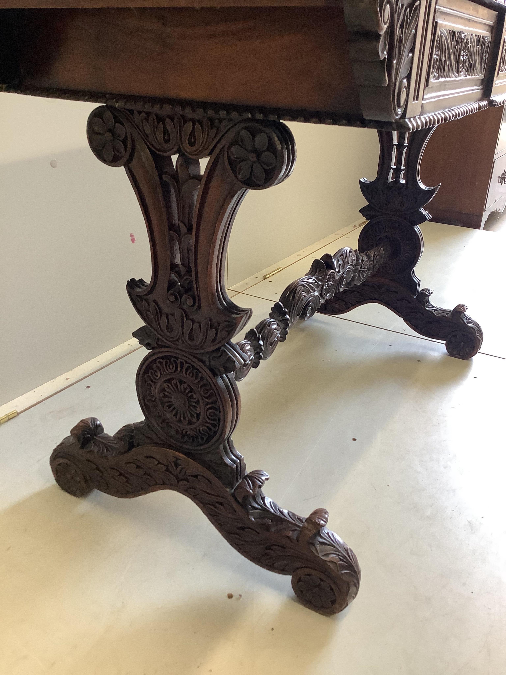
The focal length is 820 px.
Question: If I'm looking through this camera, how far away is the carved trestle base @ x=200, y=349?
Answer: The depth is 4.2 feet.

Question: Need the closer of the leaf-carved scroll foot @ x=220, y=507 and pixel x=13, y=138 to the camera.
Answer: Should be the leaf-carved scroll foot @ x=220, y=507.

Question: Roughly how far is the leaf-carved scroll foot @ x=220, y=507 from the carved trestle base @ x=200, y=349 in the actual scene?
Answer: It's about 0.9 feet.

